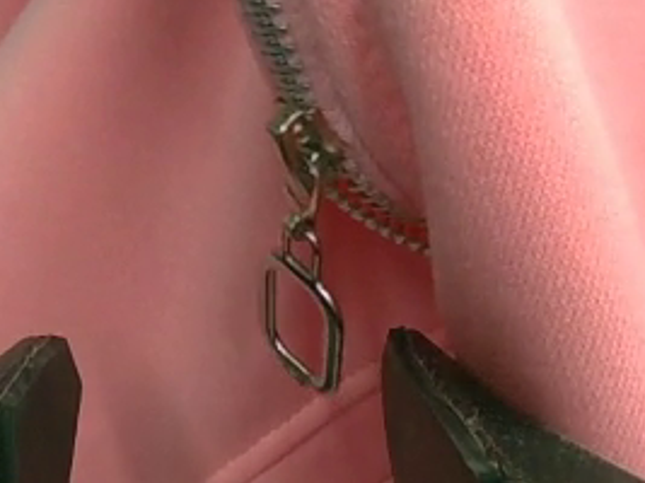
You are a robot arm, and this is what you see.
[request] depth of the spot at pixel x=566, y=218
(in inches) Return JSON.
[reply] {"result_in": 4}
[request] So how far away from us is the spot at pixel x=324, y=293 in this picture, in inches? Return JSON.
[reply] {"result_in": 6}
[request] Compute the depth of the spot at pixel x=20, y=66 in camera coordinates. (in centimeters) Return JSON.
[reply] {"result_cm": 15}
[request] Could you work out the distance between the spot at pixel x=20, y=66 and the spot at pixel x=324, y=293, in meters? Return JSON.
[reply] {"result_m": 0.06}
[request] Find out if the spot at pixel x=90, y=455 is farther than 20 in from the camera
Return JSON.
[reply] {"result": false}
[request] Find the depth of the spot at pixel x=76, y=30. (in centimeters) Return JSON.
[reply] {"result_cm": 14}
